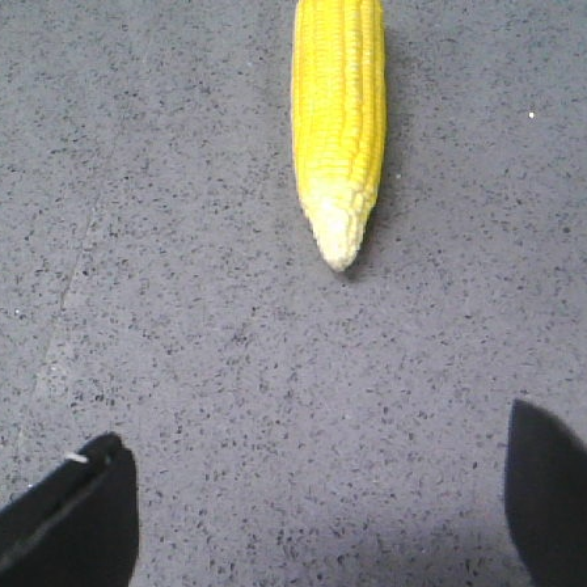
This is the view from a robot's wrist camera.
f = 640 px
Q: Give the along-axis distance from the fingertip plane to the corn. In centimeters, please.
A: 22.6cm
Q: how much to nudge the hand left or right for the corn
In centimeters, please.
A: 0.8cm right
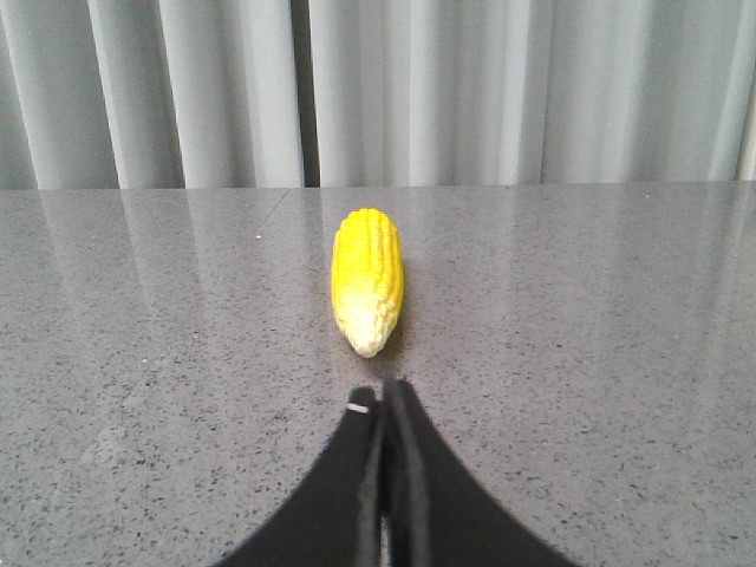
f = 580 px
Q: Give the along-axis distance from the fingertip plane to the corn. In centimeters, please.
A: 23.0cm
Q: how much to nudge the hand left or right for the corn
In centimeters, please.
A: 0.9cm left
